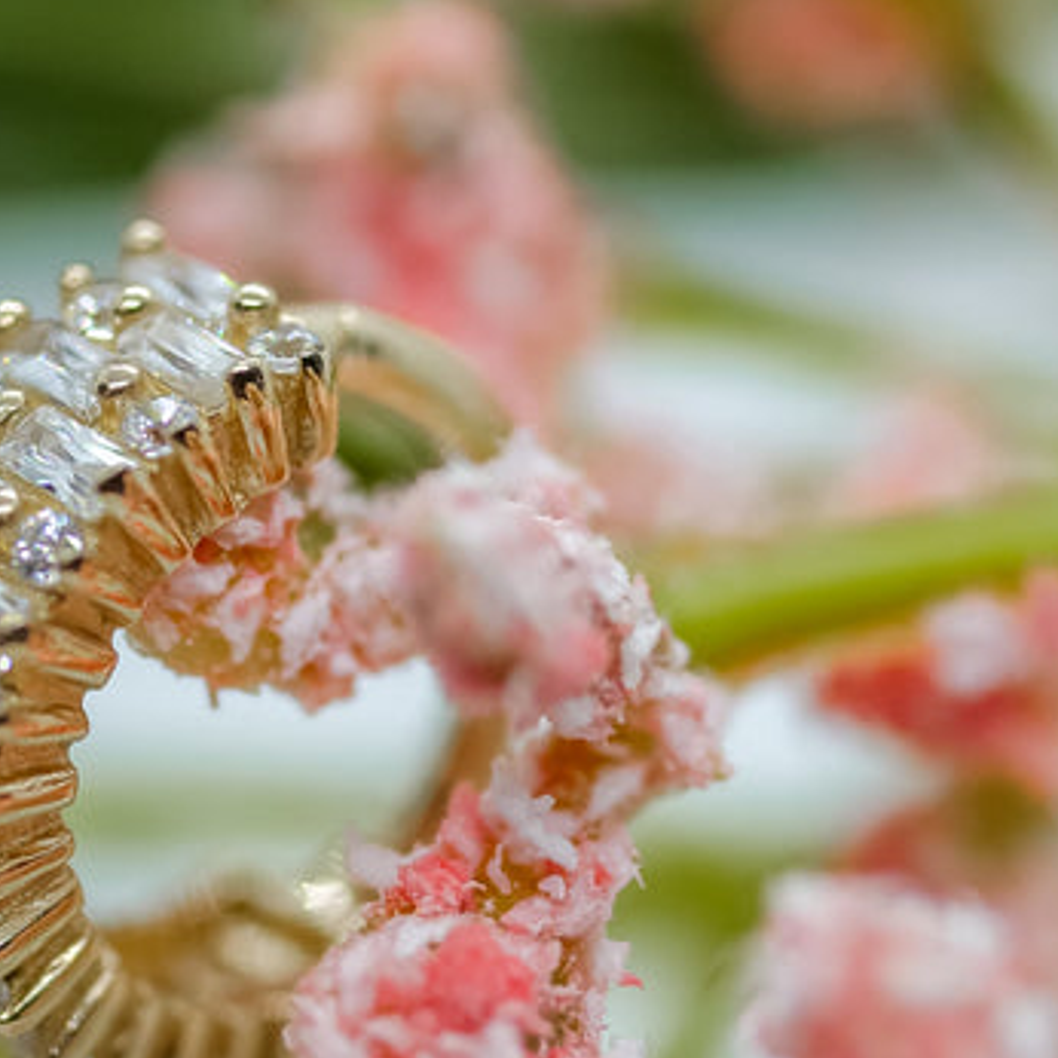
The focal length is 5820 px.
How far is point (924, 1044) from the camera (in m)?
0.120
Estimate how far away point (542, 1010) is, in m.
0.118
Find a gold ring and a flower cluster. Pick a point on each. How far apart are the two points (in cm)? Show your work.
Gold ring: at (47, 634), depth ≈ 12.5 cm
Flower cluster: at (503, 860), depth ≈ 11.9 cm
Offset across the image ≈ 1.0 cm
Depth offset = 12.5 - 11.9 = 0.6 cm
Straight-line distance = sqrt(offset across the image^2 + depth offset^2) = sqrt(1.0^2 + 0.6^2) = 1.2 cm
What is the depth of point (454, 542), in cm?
11.6
